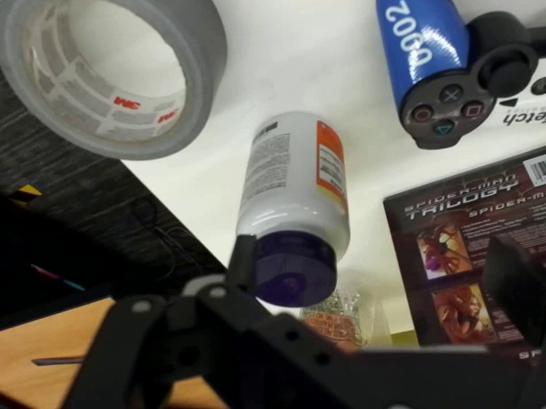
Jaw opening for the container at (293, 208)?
Looks like 5.7 centimeters.
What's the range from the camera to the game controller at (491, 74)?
19.3 centimeters from the camera.
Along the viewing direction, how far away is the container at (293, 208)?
Its depth is about 20.6 centimeters.
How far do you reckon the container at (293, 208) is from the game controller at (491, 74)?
roughly 11.1 centimeters
